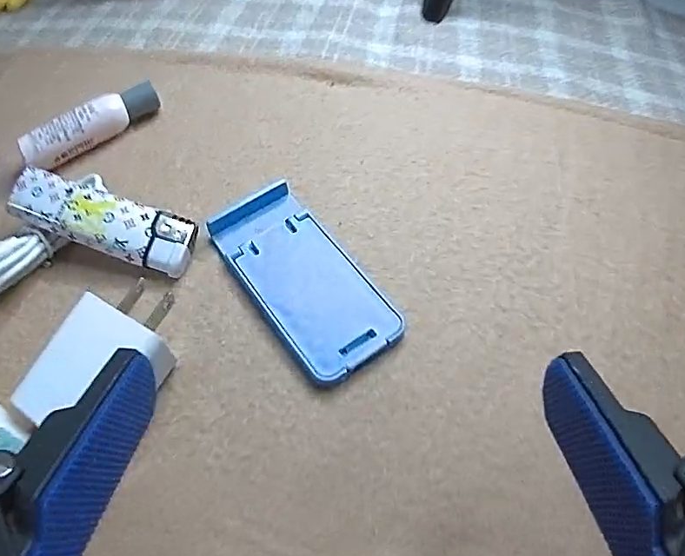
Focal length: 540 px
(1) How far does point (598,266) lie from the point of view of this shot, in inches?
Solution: 7.6
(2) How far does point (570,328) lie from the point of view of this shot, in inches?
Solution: 7.1
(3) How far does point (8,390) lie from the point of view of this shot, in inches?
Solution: 6.6
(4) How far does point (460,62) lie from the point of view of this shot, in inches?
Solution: 10.3
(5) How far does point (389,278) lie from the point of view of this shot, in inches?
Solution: 7.6
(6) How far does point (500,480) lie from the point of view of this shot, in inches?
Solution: 6.1
